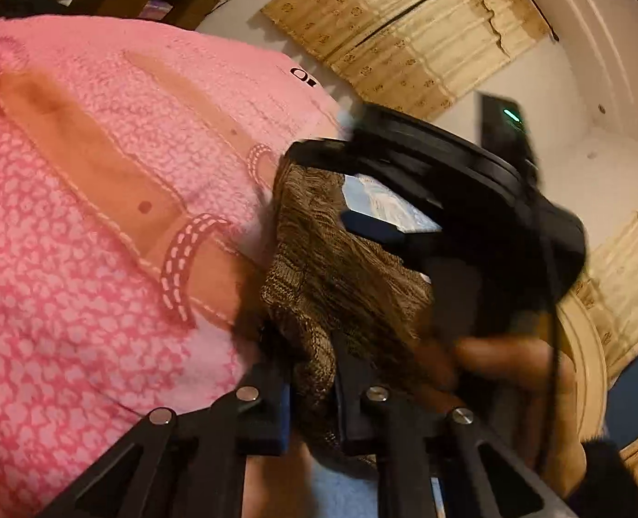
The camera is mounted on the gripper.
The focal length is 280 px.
The surface at 76,224 is at a depth of 6.6 cm.
Measured in 3D, the distance from the surface at 76,224 to the surface at 193,71 is 20.1 cm.
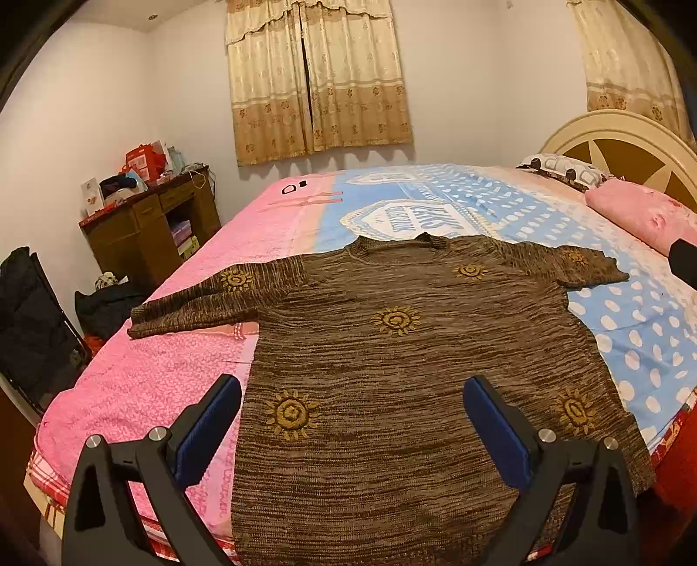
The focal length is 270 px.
The surface at 150,374 is at a depth of 26.7 cm.
Measured in 3D, the distance from the surface at 176,355 to the surface at 177,99 is 269.1 cm.
